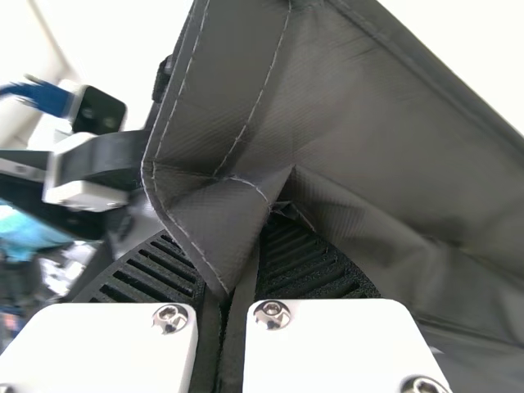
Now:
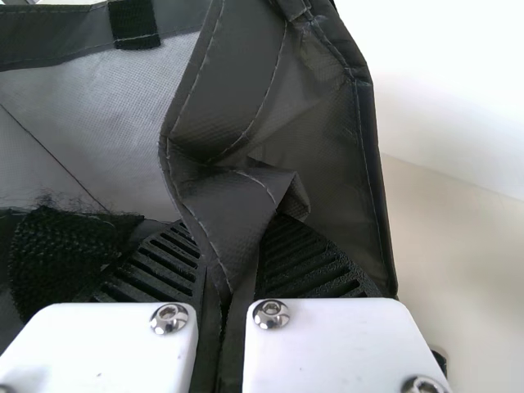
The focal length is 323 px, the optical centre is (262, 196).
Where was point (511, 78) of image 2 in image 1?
out of view
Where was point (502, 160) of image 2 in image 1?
out of view
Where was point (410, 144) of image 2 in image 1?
out of view
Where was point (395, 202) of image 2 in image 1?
out of view
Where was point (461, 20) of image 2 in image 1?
out of view
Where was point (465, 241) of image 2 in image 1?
out of view
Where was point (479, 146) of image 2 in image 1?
out of view
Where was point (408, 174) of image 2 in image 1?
out of view
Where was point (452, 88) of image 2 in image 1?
out of view
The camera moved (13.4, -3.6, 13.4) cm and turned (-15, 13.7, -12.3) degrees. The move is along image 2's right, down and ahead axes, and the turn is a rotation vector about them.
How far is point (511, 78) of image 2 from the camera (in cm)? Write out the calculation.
In image 1: out of view, so can't triangulate
Estimated depth ~ 27.9 cm
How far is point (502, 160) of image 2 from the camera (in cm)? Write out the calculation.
In image 1: out of view, so can't triangulate
Estimated depth ~ 34.5 cm
